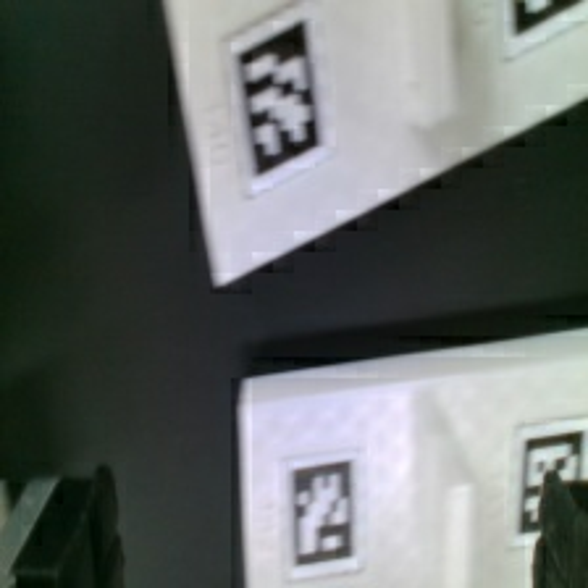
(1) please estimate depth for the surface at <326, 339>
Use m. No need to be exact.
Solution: Close to 0.14 m.
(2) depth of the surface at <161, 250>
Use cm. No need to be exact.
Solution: About 13 cm from the camera.
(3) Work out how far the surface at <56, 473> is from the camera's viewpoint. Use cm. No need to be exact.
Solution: 14 cm or so.
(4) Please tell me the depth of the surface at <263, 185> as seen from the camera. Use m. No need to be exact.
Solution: The camera is 0.12 m from the surface at <263, 185>.
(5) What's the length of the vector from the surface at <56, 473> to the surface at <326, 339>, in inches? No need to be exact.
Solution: Best guess: 4 in.
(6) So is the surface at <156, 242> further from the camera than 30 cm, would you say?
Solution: No.
